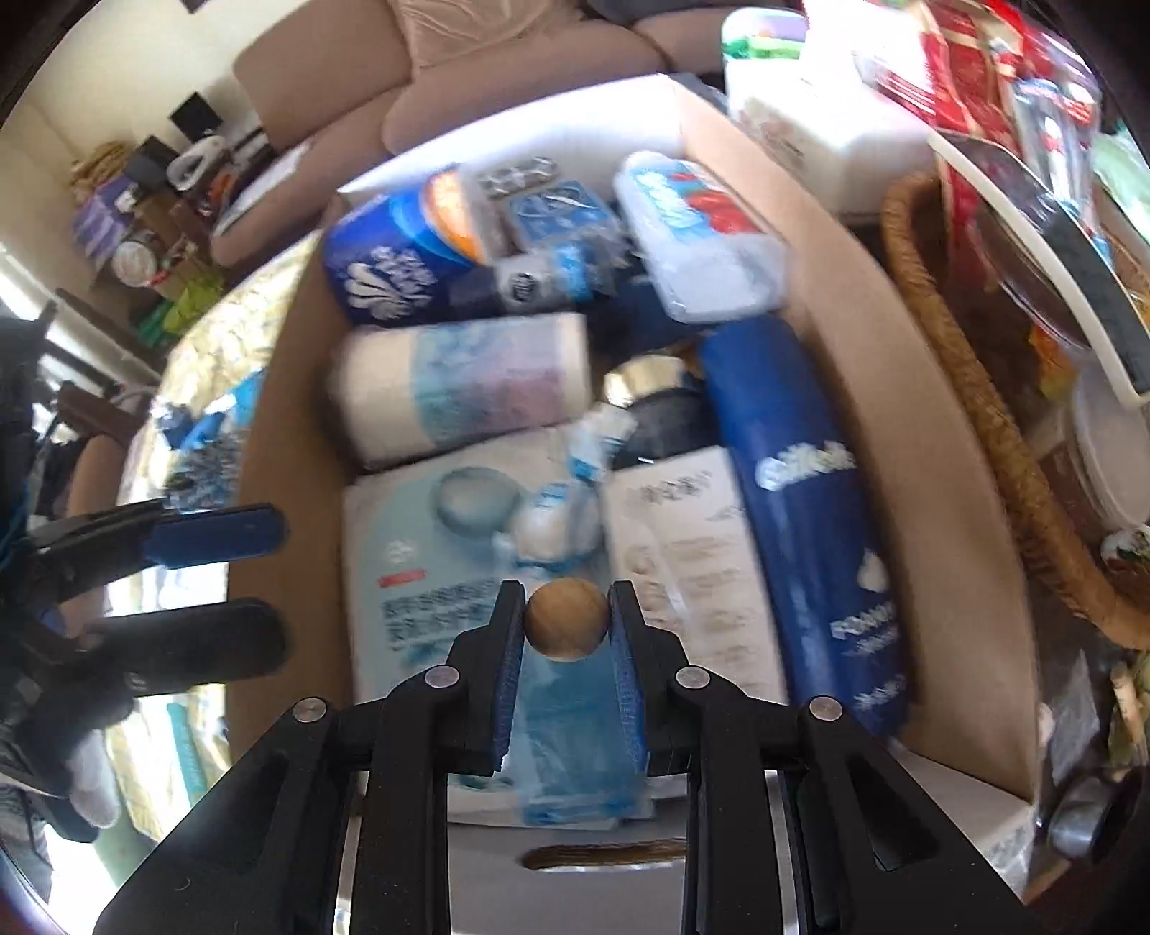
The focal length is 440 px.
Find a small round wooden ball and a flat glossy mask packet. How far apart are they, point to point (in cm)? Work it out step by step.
Small round wooden ball: at (566, 617), depth ≈ 10.8 cm
Flat glossy mask packet: at (432, 569), depth ≈ 18.9 cm
Difference in the image plane ≈ 6.0 cm
Depth difference = 18.9 − 10.8 = 8.1 cm
Distance = √(difference in the image plane² + depth difference²) = √(6.0² + 8.1²) = 10.1 cm
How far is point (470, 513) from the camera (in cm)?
19.7
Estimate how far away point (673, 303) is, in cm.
18.9
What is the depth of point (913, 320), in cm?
9.5
